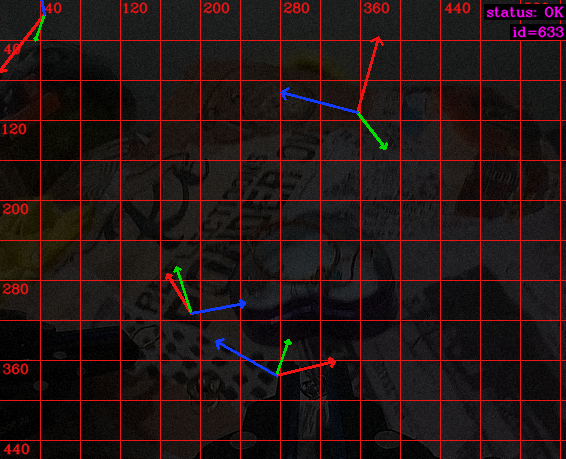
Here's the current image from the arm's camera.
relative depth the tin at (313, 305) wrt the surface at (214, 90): -17.4 inches
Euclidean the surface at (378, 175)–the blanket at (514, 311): 7.5 inches
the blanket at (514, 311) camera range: 7.0 inches
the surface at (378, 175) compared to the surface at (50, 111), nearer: the surface at (378, 175)
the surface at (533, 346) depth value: 6.1 inches
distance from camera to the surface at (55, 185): 41.3 inches
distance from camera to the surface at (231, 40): 52.1 inches
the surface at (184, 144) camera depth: 22.5 inches
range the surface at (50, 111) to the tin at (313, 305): 63.0 inches
